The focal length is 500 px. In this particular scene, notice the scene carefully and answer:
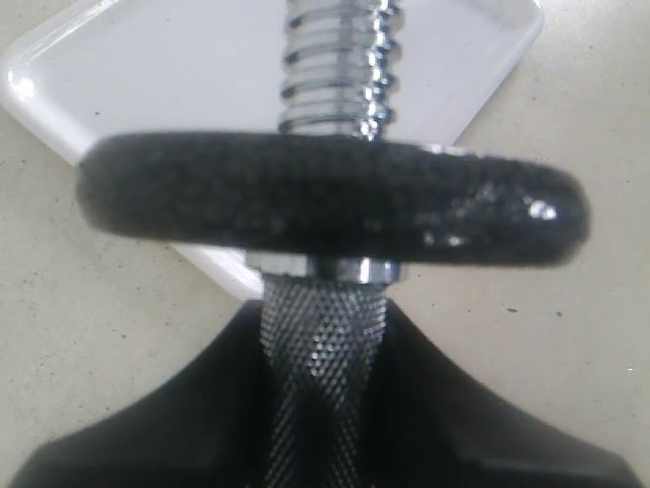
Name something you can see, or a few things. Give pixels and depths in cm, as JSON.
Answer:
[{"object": "dumbbell bar", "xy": [321, 326], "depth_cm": 8.8}, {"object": "black disc", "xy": [336, 198], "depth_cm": 6.5}]

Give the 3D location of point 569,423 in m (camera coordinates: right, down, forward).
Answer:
(0.102, 0.084, 0.211)

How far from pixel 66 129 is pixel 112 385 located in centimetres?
13.1

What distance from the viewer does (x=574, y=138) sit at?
0.278 meters

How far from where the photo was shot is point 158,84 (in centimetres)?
27.5

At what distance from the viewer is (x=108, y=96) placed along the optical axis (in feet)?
0.881

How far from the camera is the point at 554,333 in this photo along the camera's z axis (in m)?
0.227

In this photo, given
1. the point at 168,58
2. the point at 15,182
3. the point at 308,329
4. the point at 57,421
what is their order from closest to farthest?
the point at 308,329 < the point at 57,421 < the point at 15,182 < the point at 168,58

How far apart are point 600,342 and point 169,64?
10.23 inches

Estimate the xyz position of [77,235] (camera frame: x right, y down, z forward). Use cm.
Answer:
(-11.3, 0.7, 23.2)

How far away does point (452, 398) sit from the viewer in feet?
0.248

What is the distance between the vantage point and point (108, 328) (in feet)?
0.704

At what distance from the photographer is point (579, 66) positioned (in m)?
0.303

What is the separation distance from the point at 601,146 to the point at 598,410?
5.55 inches

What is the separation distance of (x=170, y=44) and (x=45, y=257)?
0.137 m

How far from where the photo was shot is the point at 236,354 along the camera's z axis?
90mm

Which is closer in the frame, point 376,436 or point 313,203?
point 313,203

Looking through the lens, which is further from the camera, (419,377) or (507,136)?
(507,136)
